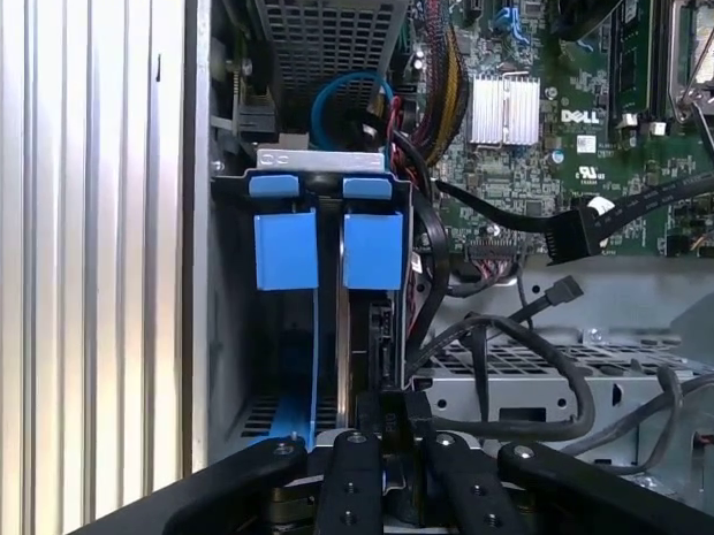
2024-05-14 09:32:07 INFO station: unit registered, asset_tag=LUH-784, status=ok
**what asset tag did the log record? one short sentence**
The log recorded asset tag LUH-784.

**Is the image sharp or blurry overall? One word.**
Sharp

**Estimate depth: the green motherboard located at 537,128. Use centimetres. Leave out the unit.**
29.4

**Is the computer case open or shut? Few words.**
Open, internals exposed

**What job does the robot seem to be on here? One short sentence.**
It seems to be working on the inside of a Dell computer, near the bay with the blue tabs.

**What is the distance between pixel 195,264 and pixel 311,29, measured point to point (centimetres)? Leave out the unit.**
9.9

